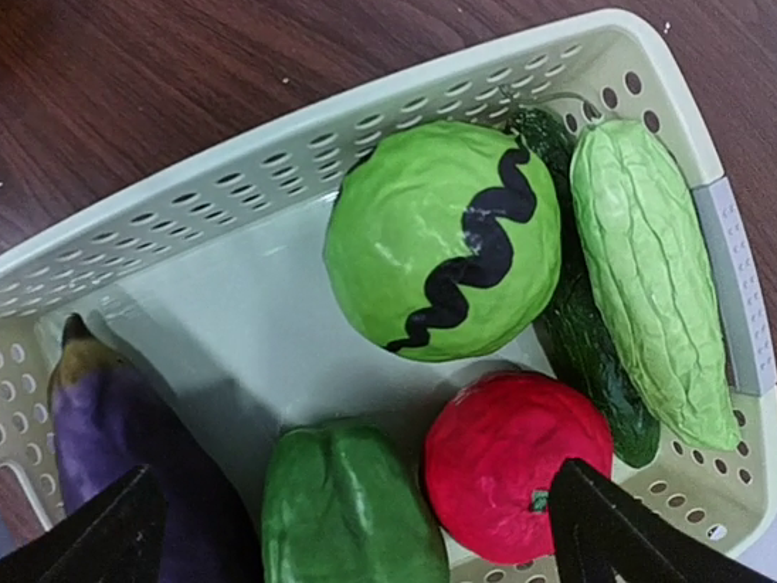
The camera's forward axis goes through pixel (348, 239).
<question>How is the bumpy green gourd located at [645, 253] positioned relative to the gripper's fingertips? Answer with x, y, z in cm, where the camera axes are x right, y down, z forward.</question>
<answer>(8.7, -5.1, 3.3)</answer>
